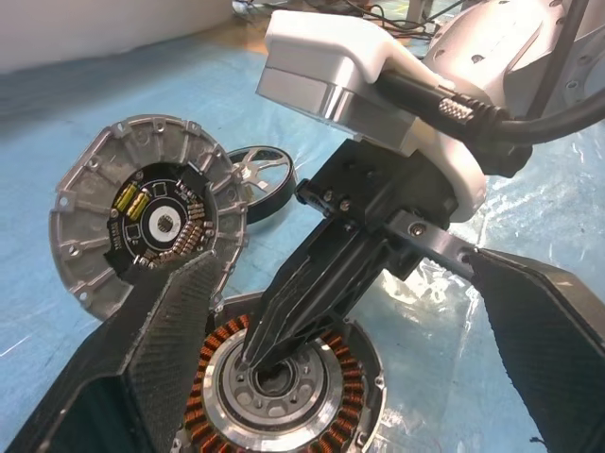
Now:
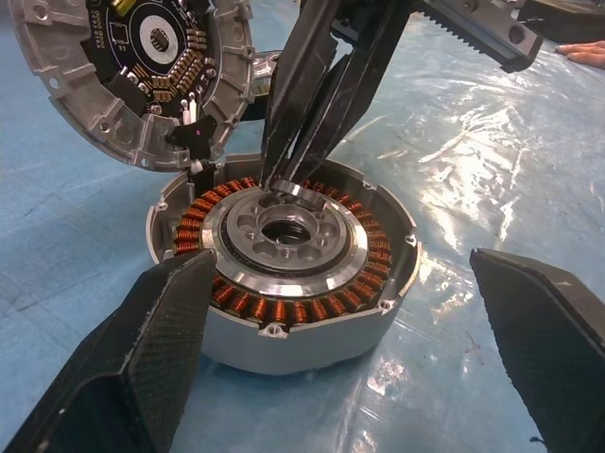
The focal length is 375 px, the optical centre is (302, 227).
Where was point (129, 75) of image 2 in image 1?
[141, 259]
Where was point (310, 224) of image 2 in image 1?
[297, 368]
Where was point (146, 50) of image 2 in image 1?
[155, 235]
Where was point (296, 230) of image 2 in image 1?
[285, 373]
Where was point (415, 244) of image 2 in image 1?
[382, 388]
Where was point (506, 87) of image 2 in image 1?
hidden
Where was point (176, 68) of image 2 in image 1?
[179, 240]
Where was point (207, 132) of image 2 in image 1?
hidden
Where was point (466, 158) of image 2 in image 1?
hidden
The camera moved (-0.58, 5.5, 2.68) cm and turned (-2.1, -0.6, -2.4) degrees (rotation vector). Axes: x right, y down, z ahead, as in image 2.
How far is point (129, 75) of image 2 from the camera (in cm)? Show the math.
In image 1: (141, 259)
Lens distortion: small
Without the rotation = (141, 259) rotated by (2.1, 0.6, 2.4) degrees = (145, 238)
Shift in y = 238 - 75 = 163 px
Pixels from centre = 238 - 227 = 11 px
Depth = (focal length * move down - pixels from centre * move ahead) / shift = (375 * 5.5 - 11 * 2.68) / 163 = (2062.5 - 29.48) / 163 = 2033.02 / 163 = 12.5 cm
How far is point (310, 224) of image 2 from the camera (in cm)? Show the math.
In image 1: (297, 368)
Lens distortion: small
Without the rotation = (297, 368) rotated by (2.1, 0.6, 2.4) degrees = (295, 352)
Shift in y = 352 - 224 = 128 px
Pixels from centre = 352 - 227 = 125 px
Depth = (focal length * move down - pixels from centre * move ahead) / shift = (375 * 5.5 - 125 * 2.68) / 128 = (2062.5 - 335) / 128 = 1727.5 / 128 = 13.5 cm
